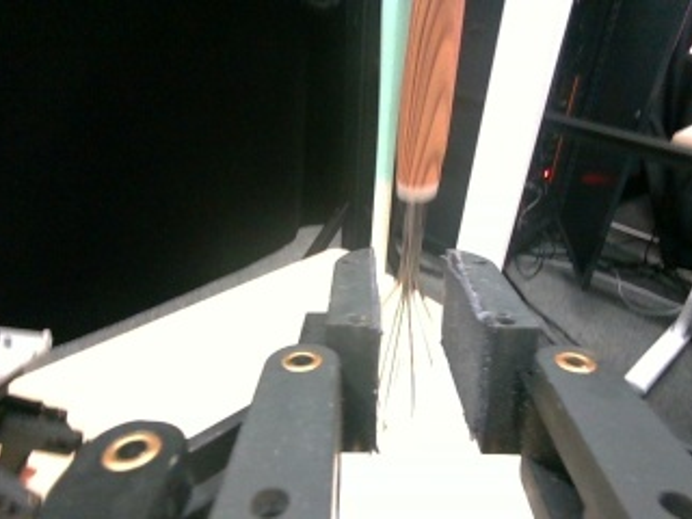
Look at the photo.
Prompt: From the camera, how far is pixel (269, 243)? Answer in a sentence.
Response: The estimated depth of pixel (269, 243) from the camera is 1.7 metres.

Prompt: From the camera, how far is pixel (215, 189)? Answer in a sentence.
Response: The estimated depth of pixel (215, 189) from the camera is 1.4 metres.

Prompt: From the camera, how far is pixel (65, 405)? Answer in a sentence.
Response: The estimated depth of pixel (65, 405) from the camera is 0.5 metres.

Prompt: From the camera, how far is pixel (608, 174)? Answer in a sentence.
Response: The estimated depth of pixel (608, 174) from the camera is 1.5 metres.

Prompt: From the camera, how far is pixel (217, 98)? Answer in a sentence.
Response: The estimated depth of pixel (217, 98) from the camera is 1.3 metres.

Prompt: From the camera, how far is pixel (230, 195)? Answer in a sentence.
Response: The estimated depth of pixel (230, 195) from the camera is 1.5 metres.

